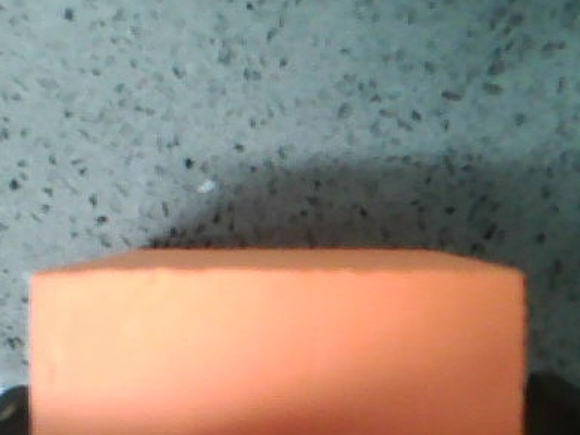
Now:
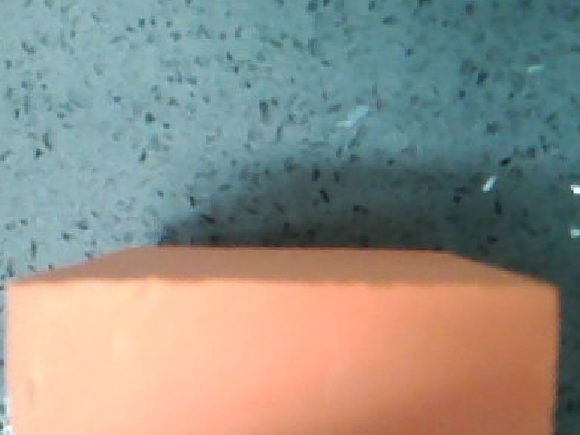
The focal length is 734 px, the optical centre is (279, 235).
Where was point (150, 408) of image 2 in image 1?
moved
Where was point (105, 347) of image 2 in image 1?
moved
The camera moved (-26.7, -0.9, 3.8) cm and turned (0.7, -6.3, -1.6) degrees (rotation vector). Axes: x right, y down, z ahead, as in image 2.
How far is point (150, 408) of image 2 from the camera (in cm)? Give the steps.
In image 1: it moved, so can't triangulate
Estimated depth ≈ 7.9 cm
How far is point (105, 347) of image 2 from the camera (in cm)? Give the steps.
In image 1: it moved, so can't triangulate
Estimated depth ≈ 8.0 cm
